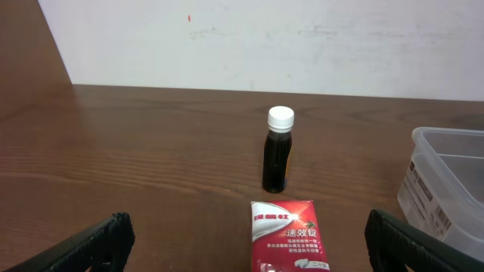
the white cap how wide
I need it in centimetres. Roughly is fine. 3 cm
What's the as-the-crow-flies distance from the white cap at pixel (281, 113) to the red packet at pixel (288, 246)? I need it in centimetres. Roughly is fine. 14 cm
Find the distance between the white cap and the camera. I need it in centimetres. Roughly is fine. 28 cm
